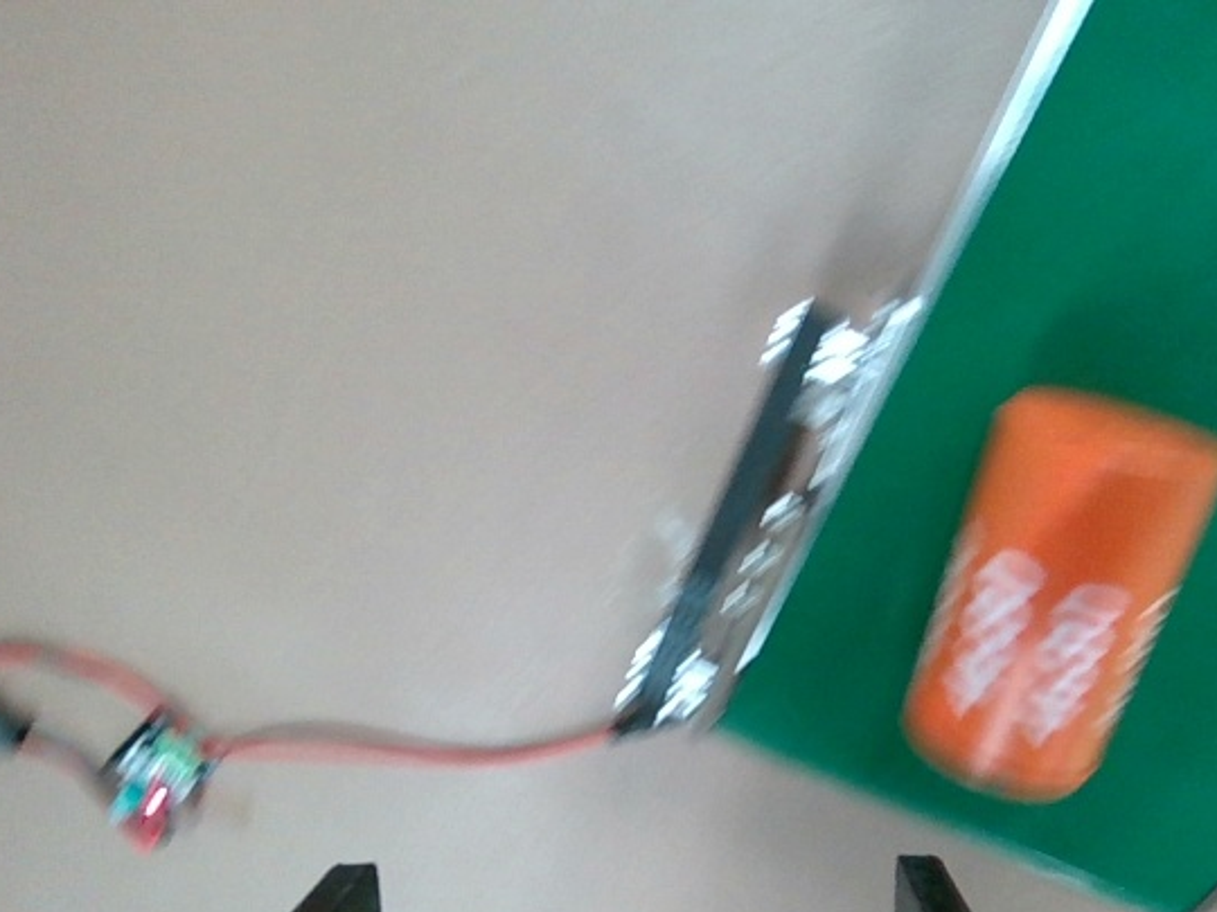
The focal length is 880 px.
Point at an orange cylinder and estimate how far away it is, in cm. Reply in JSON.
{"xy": [1069, 600], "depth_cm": 18.6}
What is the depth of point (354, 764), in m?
0.372
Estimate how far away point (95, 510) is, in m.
0.340
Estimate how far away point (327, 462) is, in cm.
31.5
